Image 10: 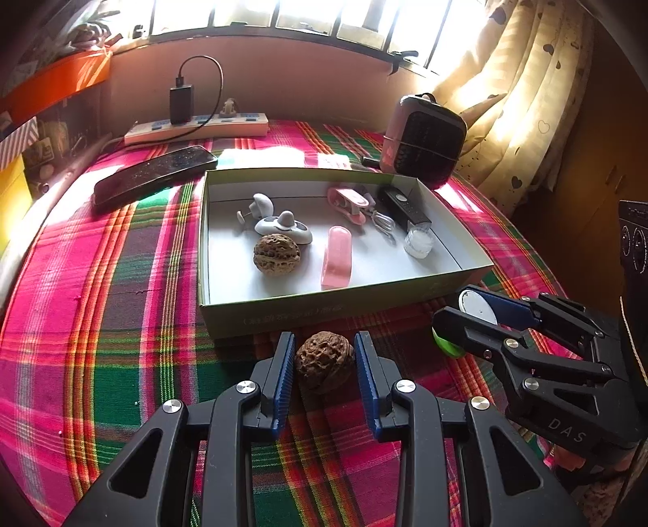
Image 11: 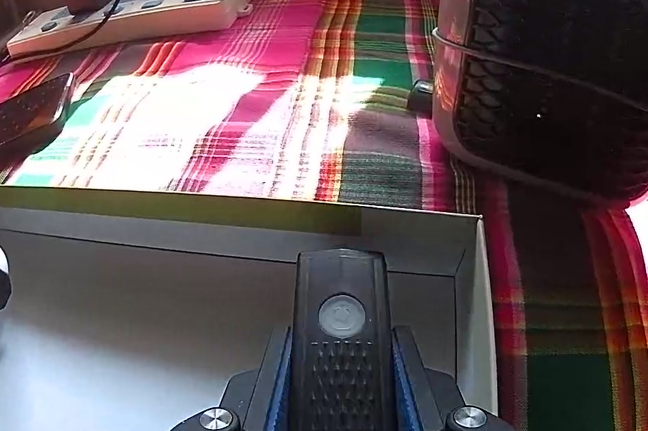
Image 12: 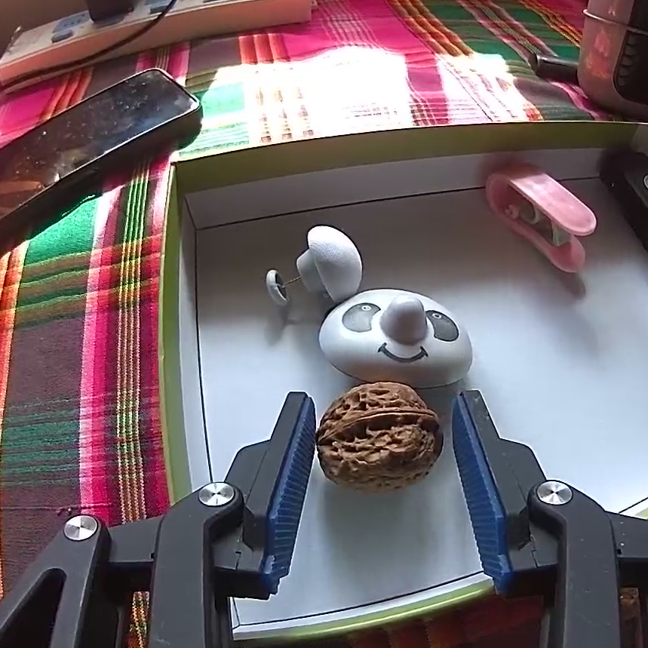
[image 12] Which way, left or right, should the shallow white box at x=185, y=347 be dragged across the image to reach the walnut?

Right

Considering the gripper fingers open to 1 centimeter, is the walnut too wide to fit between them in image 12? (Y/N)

Y

